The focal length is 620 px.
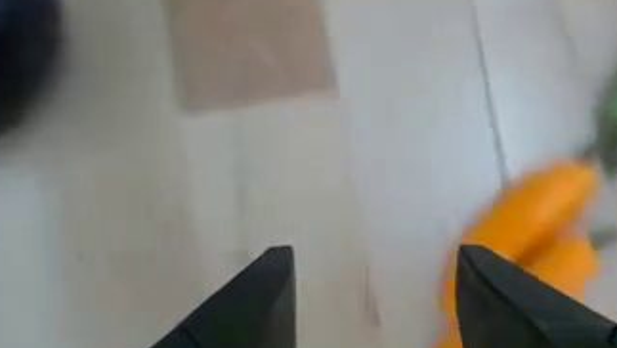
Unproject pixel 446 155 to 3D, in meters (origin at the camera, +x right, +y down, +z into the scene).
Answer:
(0.039, -0.005, 0.177)

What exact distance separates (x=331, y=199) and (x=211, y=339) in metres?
0.107

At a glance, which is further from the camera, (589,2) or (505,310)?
(589,2)

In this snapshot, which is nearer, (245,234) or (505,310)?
(505,310)

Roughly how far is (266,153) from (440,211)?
0.052 meters

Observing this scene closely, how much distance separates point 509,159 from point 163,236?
0.330 feet

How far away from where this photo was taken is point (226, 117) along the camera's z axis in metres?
0.179

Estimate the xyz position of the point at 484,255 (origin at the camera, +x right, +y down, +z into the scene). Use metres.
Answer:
(0.028, 0.013, 0.100)

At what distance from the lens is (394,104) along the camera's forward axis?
7.03 inches

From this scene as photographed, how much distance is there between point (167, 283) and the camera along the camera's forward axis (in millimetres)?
174

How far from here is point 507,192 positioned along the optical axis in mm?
175

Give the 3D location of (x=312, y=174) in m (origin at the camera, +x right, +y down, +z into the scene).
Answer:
(0.001, 0.000, 0.177)

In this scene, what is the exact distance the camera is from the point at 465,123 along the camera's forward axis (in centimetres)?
17.8

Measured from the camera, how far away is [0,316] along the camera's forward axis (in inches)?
6.86

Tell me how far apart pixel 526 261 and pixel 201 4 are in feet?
0.384

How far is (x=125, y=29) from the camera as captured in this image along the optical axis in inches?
7.16

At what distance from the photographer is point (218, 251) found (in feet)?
0.575

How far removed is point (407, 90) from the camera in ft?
0.587

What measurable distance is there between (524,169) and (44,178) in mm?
137

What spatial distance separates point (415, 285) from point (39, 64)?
0.114m

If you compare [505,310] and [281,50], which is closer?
[505,310]
